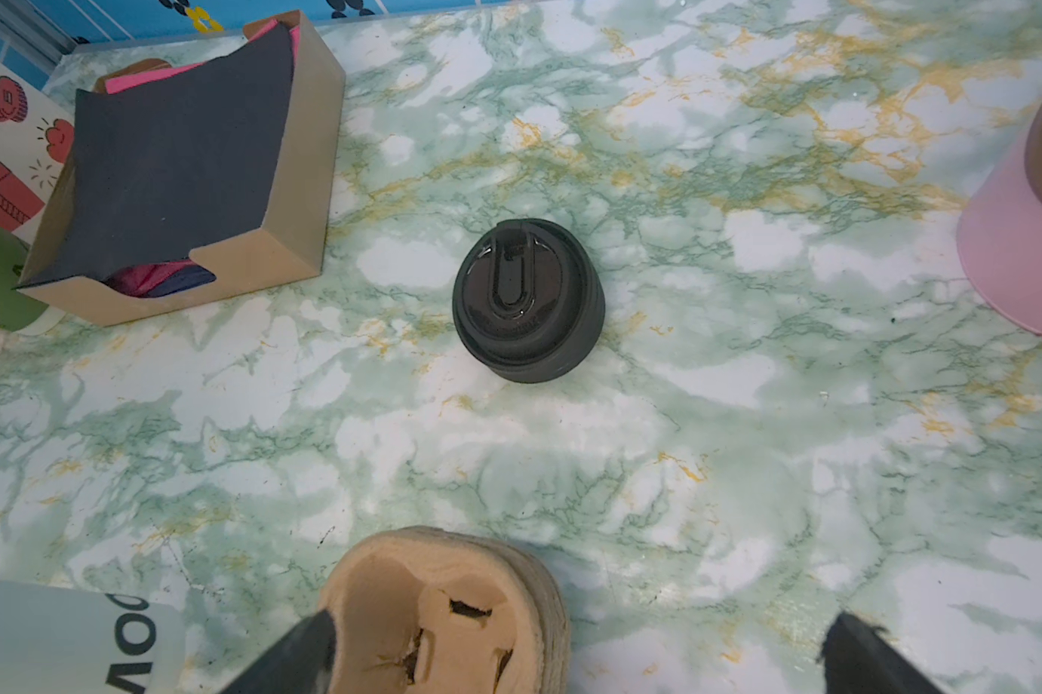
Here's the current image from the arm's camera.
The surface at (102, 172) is 5 cm above the tabletop.
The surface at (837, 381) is 0 cm above the tabletop.
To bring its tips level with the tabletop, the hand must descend 17 cm.
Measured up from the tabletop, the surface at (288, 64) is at 5 cm.
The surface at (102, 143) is 5 cm above the tabletop.
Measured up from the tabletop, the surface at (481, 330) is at 3 cm.
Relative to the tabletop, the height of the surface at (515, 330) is 3 cm.
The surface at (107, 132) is 5 cm above the tabletop.
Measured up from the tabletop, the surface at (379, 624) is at 5 cm.
